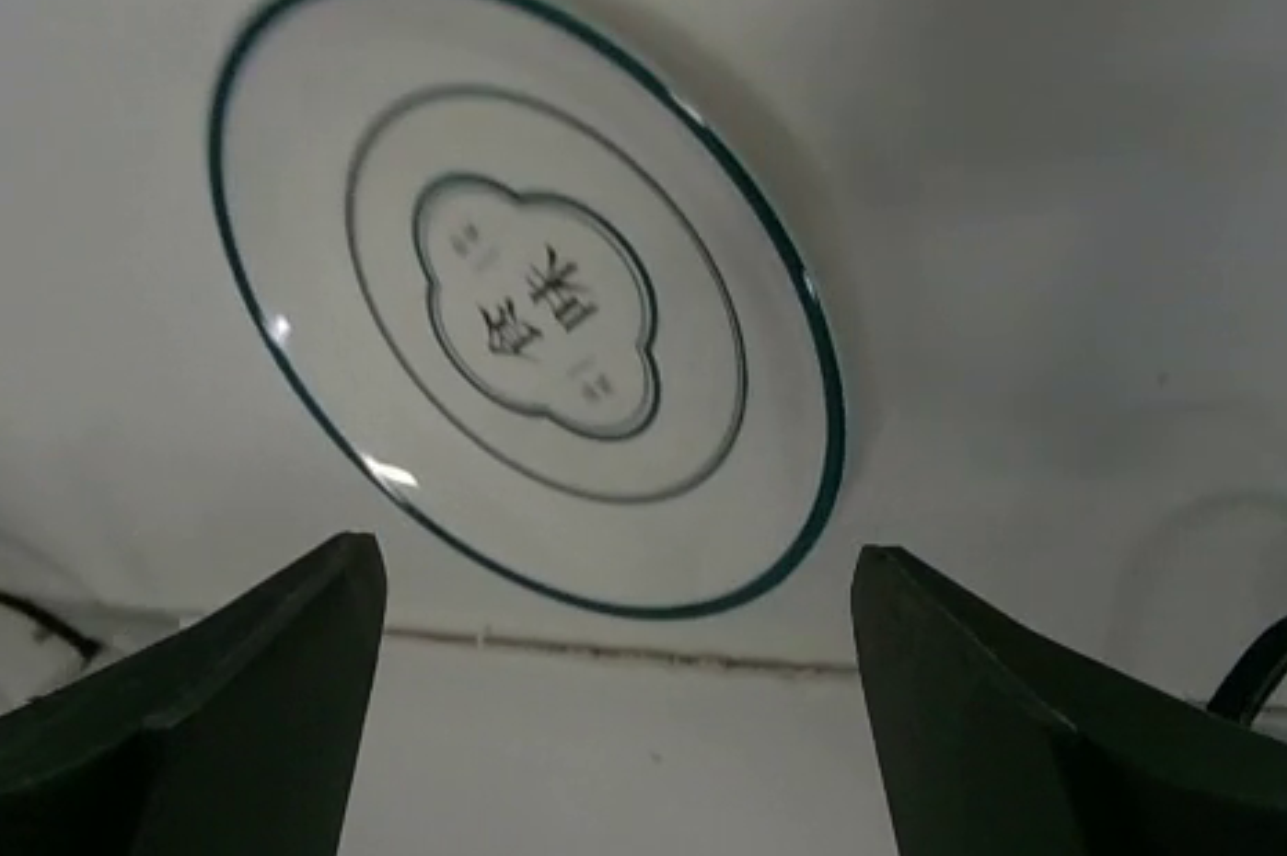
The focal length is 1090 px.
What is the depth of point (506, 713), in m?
0.41
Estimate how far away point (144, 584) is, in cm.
54.8
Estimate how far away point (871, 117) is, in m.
0.20
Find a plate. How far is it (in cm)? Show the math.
Pixel: (528, 288)
Endpoints: (254, 17), (799, 561)
Span in pixels = √((799 - 254)² + (561 - 17)²) = 770 px
Physical span ≈ 19.4 cm
Depth = focal length · physical span / span in pixels = 1090 · 19.4 / 770 = 27.5 cm
